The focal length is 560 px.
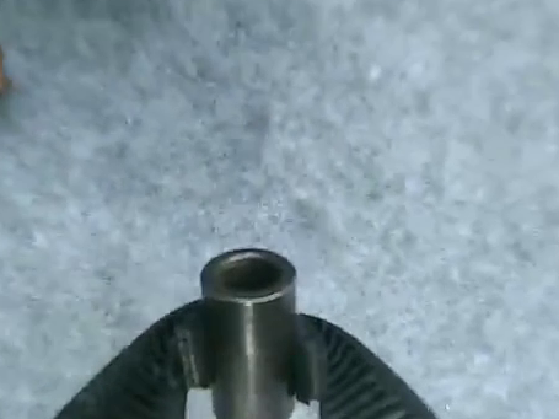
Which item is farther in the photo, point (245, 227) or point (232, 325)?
point (245, 227)

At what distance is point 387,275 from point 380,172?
0.030 m

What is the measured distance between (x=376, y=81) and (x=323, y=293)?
0.198 feet

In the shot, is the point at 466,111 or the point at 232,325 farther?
the point at 466,111

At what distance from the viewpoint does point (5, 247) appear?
0.151 meters

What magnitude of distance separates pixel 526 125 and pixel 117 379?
12.1 centimetres

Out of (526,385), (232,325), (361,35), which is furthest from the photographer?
(526,385)

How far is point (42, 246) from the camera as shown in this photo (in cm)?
15.1

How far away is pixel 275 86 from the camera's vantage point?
0.476ft

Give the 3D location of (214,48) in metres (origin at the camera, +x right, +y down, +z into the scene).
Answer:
(-0.016, -0.041, 0.142)

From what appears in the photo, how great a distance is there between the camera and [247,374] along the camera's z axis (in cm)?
11.0

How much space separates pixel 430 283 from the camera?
16.1 centimetres

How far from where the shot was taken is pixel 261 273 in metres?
0.115

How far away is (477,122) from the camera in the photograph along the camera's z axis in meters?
0.150

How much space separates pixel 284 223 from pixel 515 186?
66 mm

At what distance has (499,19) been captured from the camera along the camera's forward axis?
0.144 m

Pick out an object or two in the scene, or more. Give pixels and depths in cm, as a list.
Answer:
- black sleeve (250,342): 10.7 cm

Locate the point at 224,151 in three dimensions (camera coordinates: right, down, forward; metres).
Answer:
(-0.015, -0.015, 0.148)
